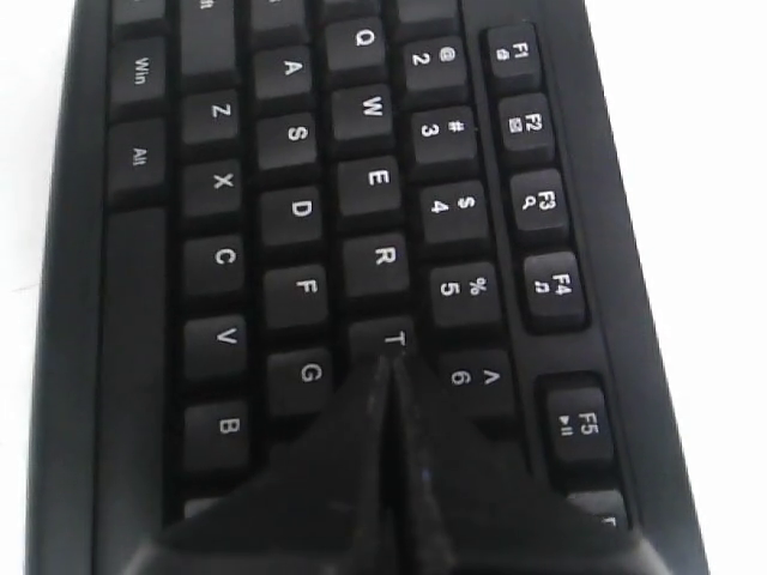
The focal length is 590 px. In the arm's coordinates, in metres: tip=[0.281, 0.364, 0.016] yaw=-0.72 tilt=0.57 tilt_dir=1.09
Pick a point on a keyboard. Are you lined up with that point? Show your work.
Keyboard: pixel (305, 188)
Spot straight below the gripper: (391, 429)
Error right in the picture ≈ -0.022 m
Error up in the picture ≈ 0.054 m
Picture right, in the arm's axes = (cos(yaw), sin(yaw)) = (cos(-0.72), sin(-0.72)) = (0.752, -0.659)
Picture up, in the arm's axes = (-sin(yaw), cos(yaw)) = (0.659, 0.752)
Move = error right * picture right + error up * picture up = -0.022 * (0.752, -0.659) + 0.054 * (0.659, 0.752) = (0.019, 0.055) m
New position = tip + move = (0.281, 0.364) + (0.019, 0.055) = (0.300, 0.419) m
Distance to move = sqrt(0.019^2 + 0.055^2) = 0.058 m
Lined up (within 0.02 m)? 0.058 >= 0.02, so no
